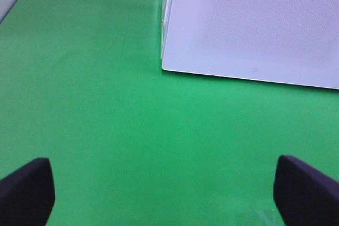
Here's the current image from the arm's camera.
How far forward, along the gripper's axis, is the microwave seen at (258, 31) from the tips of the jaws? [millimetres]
Approximately 227 millimetres.
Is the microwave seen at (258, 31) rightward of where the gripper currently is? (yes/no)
yes
